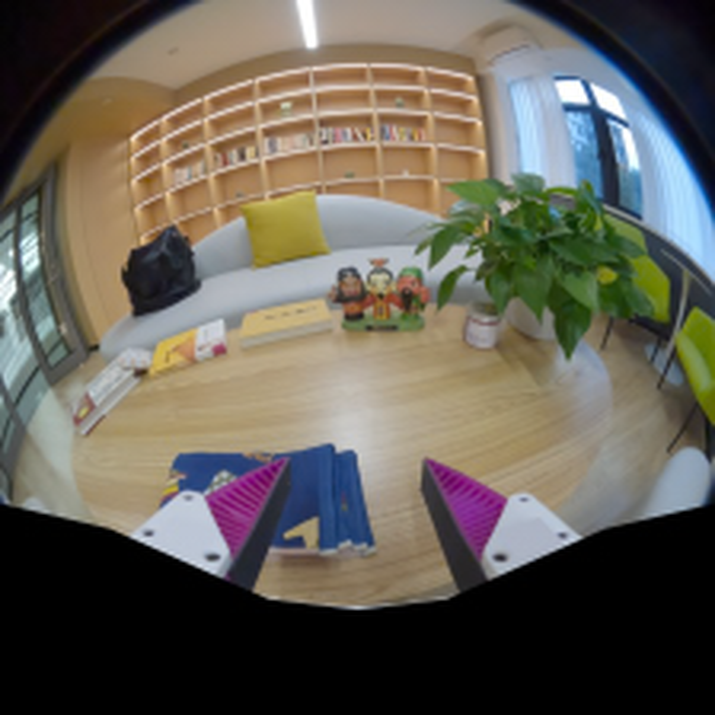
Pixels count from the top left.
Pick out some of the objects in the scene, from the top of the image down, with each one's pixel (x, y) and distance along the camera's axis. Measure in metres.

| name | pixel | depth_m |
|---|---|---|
| yellow pillow | [282, 231] | 1.278 |
| light gray sofa | [359, 231] | 1.441 |
| black leather bag | [161, 272] | 0.945 |
| colorful figurine | [349, 288] | 0.556 |
| colorful figurine | [381, 292] | 0.552 |
| colorful figurine | [413, 295] | 0.543 |
| yellow book | [272, 323] | 0.595 |
| white jar | [483, 327] | 0.476 |
| yellow book | [202, 343] | 0.566 |
| blue book | [352, 509] | 0.264 |
| blue book | [308, 521] | 0.253 |

